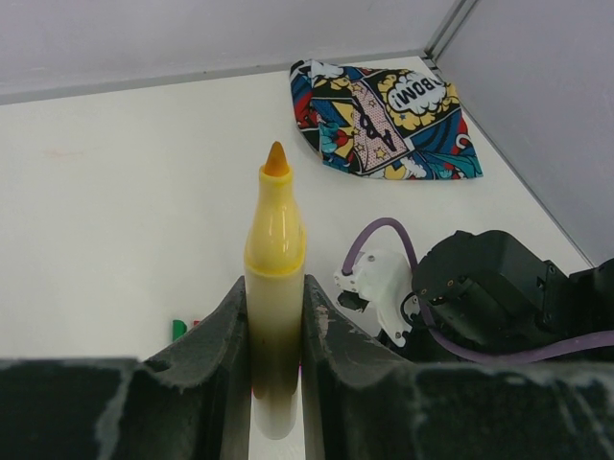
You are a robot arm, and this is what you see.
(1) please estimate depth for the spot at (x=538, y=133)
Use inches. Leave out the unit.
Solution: 29.5
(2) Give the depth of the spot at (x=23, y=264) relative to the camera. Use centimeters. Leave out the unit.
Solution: 39.2
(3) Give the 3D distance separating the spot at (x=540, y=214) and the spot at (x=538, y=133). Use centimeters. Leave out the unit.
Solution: 16.3
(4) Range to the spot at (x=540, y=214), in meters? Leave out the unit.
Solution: 0.680
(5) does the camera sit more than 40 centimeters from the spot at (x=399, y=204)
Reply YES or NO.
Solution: YES
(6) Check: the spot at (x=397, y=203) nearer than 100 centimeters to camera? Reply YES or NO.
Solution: YES
